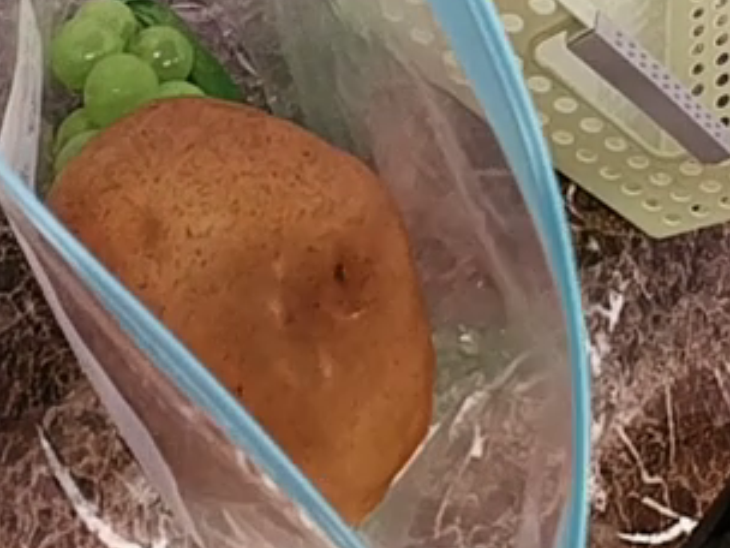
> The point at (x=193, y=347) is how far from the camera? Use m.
0.127 metres
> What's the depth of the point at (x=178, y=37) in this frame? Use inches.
8.4 inches
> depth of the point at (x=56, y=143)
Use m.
0.210 metres
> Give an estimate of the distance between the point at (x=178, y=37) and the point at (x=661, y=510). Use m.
0.273 metres
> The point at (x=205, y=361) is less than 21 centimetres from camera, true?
Yes
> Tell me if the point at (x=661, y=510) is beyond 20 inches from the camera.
No
